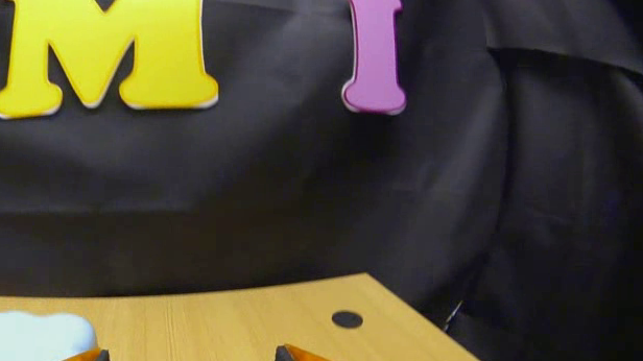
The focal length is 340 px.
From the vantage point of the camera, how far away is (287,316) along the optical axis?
1.524 ft

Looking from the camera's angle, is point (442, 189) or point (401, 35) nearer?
point (401, 35)

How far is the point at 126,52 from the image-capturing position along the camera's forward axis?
14.49 inches

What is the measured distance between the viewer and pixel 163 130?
0.414 metres

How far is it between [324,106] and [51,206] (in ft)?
1.486

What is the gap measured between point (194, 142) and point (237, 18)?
228 millimetres

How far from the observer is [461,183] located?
689mm

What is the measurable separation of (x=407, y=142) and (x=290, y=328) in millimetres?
420

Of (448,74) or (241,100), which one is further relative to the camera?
(448,74)

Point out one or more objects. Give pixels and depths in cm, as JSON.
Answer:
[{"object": "wooden table", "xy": [220, 334], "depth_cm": 39.2}]

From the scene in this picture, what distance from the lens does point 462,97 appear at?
0.669m

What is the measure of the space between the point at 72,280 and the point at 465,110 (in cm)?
84.5

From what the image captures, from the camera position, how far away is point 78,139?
0.357m

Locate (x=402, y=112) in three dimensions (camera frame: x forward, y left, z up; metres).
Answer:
(0.600, -0.158, 0.142)

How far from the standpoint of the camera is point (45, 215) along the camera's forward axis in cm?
34.8

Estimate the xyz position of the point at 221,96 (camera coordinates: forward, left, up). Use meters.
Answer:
(0.445, 0.134, 0.138)

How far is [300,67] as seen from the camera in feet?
1.618

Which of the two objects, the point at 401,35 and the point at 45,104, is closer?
the point at 45,104
